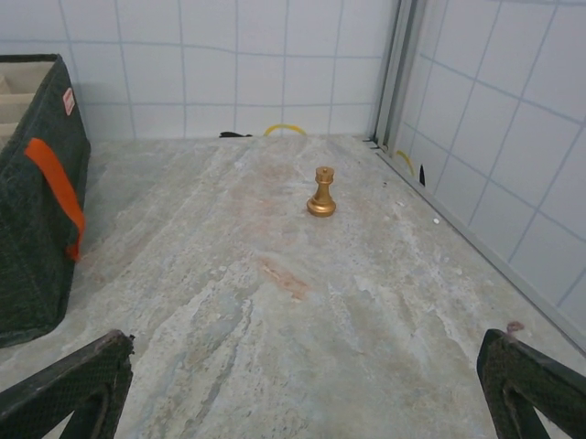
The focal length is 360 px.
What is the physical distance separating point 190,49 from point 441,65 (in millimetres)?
338

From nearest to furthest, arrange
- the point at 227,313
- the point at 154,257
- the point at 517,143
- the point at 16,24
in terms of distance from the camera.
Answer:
the point at 227,313 → the point at 154,257 → the point at 517,143 → the point at 16,24

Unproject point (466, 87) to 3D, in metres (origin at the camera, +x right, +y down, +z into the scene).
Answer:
(0.207, -0.162, 0.433)

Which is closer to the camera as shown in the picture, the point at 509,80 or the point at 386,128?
the point at 509,80

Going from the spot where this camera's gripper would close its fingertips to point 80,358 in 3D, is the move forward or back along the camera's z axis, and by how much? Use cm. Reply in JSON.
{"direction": "back", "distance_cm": 1.9}

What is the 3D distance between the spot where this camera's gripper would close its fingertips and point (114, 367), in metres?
0.047

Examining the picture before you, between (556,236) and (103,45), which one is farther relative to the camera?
(103,45)

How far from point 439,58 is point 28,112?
1.526ft

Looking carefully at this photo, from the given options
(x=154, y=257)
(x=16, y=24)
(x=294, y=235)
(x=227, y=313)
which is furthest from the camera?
(x=16, y=24)

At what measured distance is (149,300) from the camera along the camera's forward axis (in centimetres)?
25.2

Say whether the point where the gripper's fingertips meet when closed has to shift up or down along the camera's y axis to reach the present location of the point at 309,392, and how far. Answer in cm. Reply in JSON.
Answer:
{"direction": "down", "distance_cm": 6.4}

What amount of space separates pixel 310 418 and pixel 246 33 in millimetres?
476

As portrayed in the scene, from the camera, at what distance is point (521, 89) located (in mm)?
360

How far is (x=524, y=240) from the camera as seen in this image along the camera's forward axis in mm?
368

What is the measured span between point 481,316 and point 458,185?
0.243 metres

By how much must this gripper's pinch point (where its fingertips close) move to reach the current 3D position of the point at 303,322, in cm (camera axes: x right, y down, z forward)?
(0.3, 3.6, 15.2)

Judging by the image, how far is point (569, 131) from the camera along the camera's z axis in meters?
0.315

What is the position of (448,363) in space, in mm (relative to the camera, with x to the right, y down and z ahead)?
(97, 92, 227)

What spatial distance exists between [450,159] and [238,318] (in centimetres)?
36.5

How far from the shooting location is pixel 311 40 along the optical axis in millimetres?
515

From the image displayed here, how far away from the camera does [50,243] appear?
226mm

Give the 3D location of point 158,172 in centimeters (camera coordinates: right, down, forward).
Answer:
(-15.9, -5.5, 41.3)

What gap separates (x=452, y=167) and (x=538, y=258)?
0.162m

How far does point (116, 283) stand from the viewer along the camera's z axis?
10.38 inches

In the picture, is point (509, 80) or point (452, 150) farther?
point (452, 150)

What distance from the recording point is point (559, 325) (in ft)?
0.856

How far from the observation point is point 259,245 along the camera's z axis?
1.030 feet
